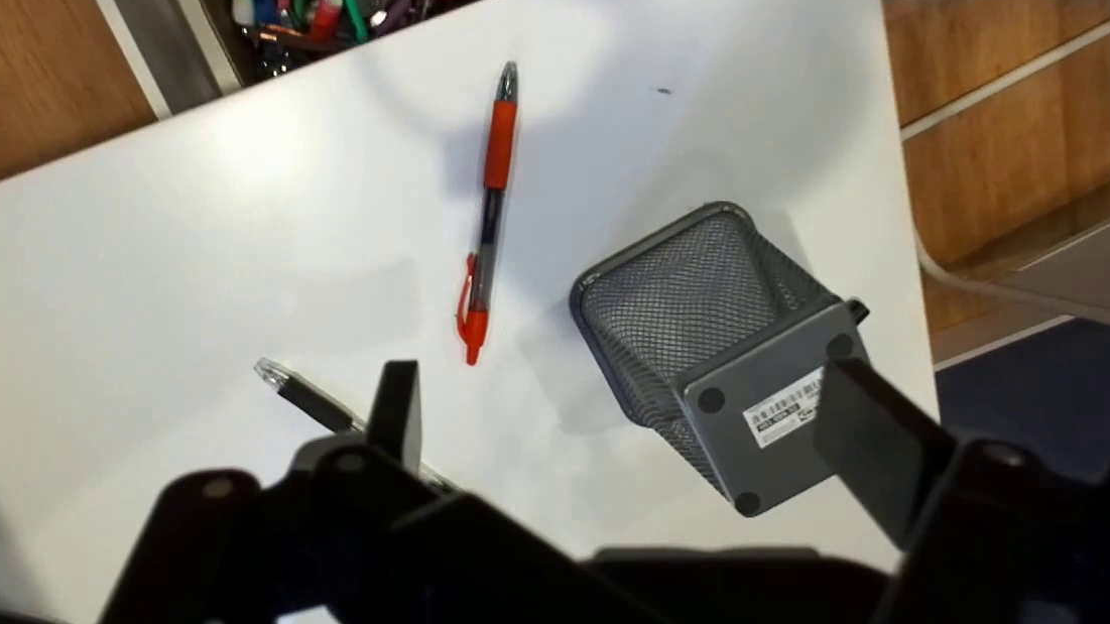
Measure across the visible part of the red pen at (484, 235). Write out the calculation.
Physical size ≈ 14.2 cm
Edges: (466, 361), (510, 62)
Size in the image = √((510 - 466)² + (361 - 62)²) = 302 px
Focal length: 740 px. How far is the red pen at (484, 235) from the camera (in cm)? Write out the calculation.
Depth = focal length · physical size / size in the image = 740 · 14.2 / 302 = 34.8 cm
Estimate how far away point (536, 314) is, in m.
0.366
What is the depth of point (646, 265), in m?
0.354
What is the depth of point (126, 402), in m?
0.357
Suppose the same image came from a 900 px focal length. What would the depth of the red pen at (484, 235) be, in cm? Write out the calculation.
Depth = focal length · physical size / size in the image = 900 · 14.2 / 302 = 42.3 cm
